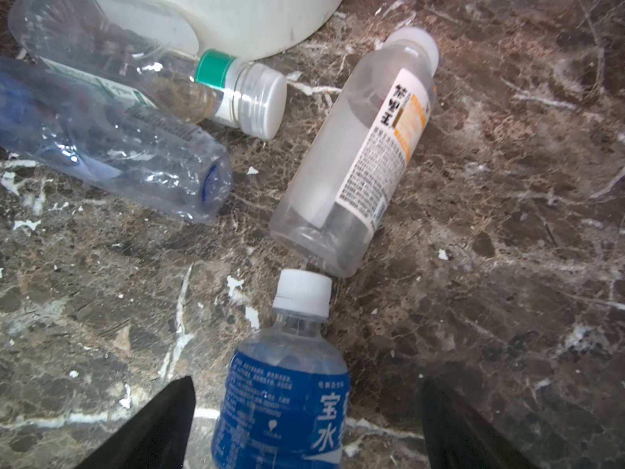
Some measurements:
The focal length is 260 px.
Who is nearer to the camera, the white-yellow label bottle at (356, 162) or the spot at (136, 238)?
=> the white-yellow label bottle at (356, 162)
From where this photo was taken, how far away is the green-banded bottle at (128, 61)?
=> 15.4 cm
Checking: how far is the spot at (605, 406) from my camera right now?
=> 16.7 cm
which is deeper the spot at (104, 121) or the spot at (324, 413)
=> the spot at (104, 121)
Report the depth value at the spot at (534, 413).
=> 16.6 cm
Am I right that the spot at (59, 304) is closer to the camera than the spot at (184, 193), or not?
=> no
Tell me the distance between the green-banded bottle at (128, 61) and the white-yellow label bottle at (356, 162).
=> 14.5 cm
